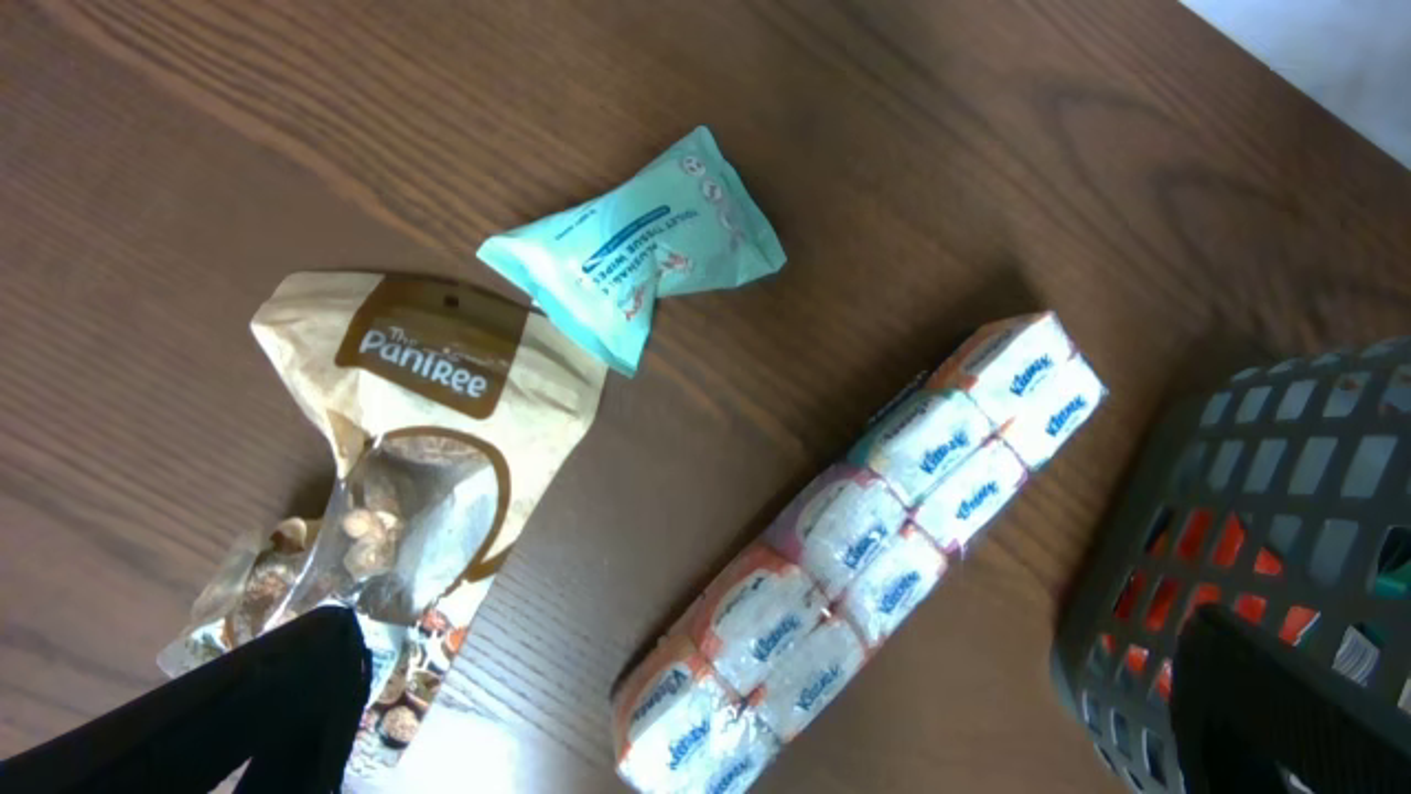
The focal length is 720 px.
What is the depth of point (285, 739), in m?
0.085
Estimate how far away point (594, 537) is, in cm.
35.8
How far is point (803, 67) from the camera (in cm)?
38.5
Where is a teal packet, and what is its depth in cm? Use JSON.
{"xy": [669, 239], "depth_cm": 32.5}
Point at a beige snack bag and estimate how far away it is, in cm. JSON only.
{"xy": [444, 387], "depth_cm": 31.0}
